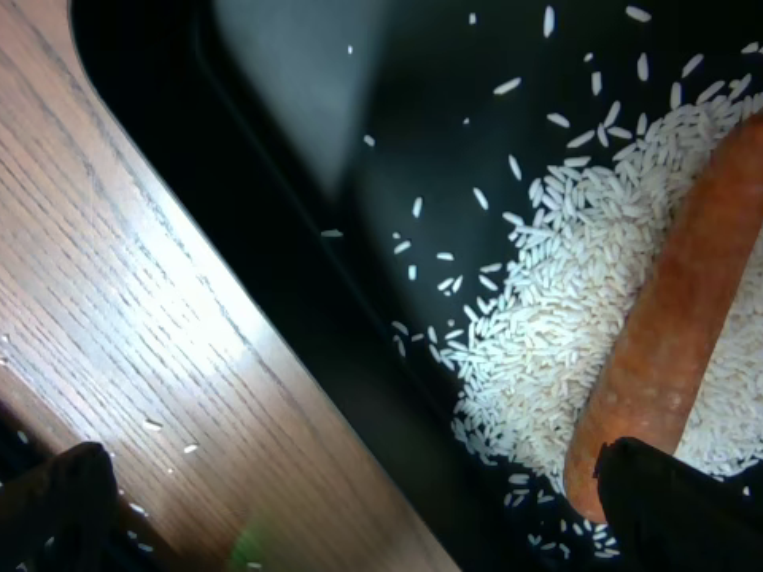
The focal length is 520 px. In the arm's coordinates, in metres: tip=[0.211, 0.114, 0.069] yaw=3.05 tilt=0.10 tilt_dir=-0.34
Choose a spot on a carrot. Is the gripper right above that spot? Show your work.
Carrot: pixel (650, 380)
Spot straight below the gripper: (374, 287)
Offset right in the image: about 0.081 m
Offset up in the image: about -0.014 m
Image right, in the arm's axes = (cos(yaw), sin(yaw)) = (cos(3.05), sin(3.05)) = (-0.996, 0.091)
Image up, in the arm's axes = (-sin(yaw), cos(yaw)) = (-0.091, -0.996)
Move = offset right * image right + offset up * image up = 0.081 * (-0.996, 0.091) + (-0.014) * (-0.091, -0.996) = (-0.079, 0.021) m
Target = tip + move = (0.211, 0.114) + (-0.079, 0.021) = (0.132, 0.135) m
Distance to move = sqrt((-0.079)^2 + 0.021^2) = 0.082 m
Lined up (within 0.02 m)? 0.082 >= 0.02, so no
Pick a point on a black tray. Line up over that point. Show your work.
Black tray: pixel (244, 100)
Spot straight below the gripper: (374, 287)
Offset right in the image: about -0.038 m
Offset up in the image: about 0.057 m
Image right, in the arm's axes = (cos(yaw), sin(yaw)) = (cos(3.05), sin(3.05)) = (-0.996, 0.091)
Image up, in the arm's axes = (-sin(yaw), cos(yaw)) = (-0.091, -0.996)
Move = offset right * image right + offset up * image up = -0.038 * (-0.996, 0.091) + 0.057 * (-0.091, -0.996) = (0.033, -0.060) m
Target = tip + move = (0.211, 0.114) + (0.033, -0.060) = (0.244, 0.054) m
Distance to move = sqrt(0.033^2 + (-0.060)^2) = 0.068 m
Already lined up (within 0.02 m)? 0.068 >= 0.02, so no
